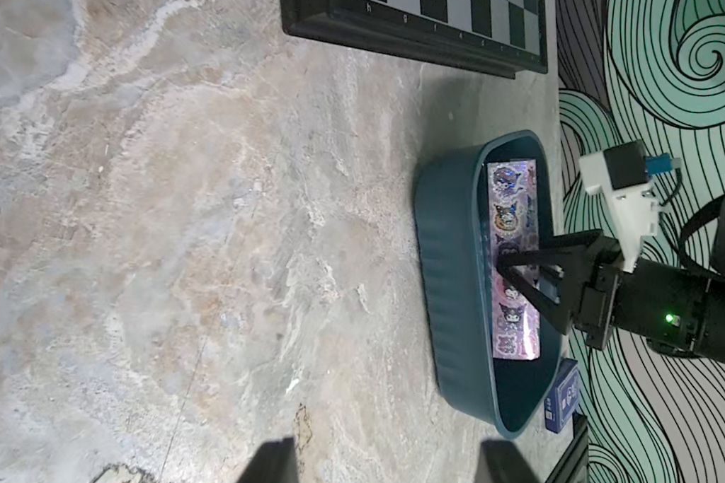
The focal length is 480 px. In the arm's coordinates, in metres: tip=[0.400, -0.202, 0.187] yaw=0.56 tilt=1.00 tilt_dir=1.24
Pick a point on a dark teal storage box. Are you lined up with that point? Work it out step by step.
Dark teal storage box: at (455, 221)
Spot straight below the gripper: (69, 338)
Offset right in the image ~ 0.249 m
Offset up in the image ~ 0.051 m
Image right, in the arm's axes = (cos(yaw), sin(yaw)) = (cos(0.56), sin(0.56)) = (0.847, 0.531)
Image up, in the arm's axes = (-sin(yaw), cos(yaw)) = (-0.531, 0.847)
Move = offset right * image right + offset up * image up = 0.249 * (0.847, 0.531) + 0.051 * (-0.531, 0.847) = (0.184, 0.175) m
New position = tip + move = (0.400, -0.202) + (0.184, 0.175) = (0.584, -0.027) m
Length of the move = sqrt(0.184**2 + 0.175**2) = 0.254 m
Lined up (within 0.02 m)? 0.254 >= 0.02, so no
